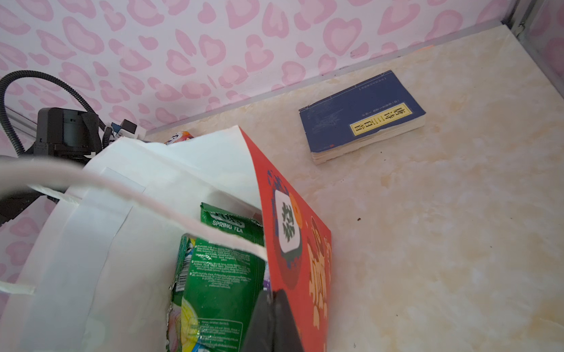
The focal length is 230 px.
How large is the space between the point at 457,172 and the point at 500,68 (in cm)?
19.2

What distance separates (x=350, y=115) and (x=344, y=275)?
0.836 ft

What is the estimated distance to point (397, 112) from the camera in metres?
0.386

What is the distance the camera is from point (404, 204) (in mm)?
339

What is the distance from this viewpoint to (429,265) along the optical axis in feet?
0.980

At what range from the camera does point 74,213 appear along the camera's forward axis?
0.573 ft

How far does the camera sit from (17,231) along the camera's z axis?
606 millimetres

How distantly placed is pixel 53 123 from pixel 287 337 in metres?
0.430

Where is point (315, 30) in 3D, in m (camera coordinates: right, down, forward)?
(0.065, -0.270, 0.451)

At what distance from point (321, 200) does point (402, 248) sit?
130 millimetres

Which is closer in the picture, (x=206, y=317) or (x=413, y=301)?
(x=206, y=317)

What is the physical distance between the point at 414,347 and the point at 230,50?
0.552 metres

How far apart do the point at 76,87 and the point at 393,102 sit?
0.732 metres

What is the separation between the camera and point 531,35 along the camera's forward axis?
426mm

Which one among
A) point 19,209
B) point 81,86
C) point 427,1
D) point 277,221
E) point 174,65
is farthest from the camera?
point 81,86

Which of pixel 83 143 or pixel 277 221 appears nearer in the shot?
pixel 277 221

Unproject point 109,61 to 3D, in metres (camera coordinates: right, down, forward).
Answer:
(-0.394, -0.244, 0.493)

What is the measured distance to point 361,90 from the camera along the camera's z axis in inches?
17.30

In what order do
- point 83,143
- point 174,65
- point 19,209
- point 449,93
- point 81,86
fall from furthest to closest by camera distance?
point 81,86 > point 174,65 > point 449,93 > point 83,143 > point 19,209

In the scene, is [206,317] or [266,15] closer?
[206,317]

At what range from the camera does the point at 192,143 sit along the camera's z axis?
0.164 m

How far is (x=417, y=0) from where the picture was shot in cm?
41.2

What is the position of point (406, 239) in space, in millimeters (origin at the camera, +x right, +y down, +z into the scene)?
(168, 80, 320)
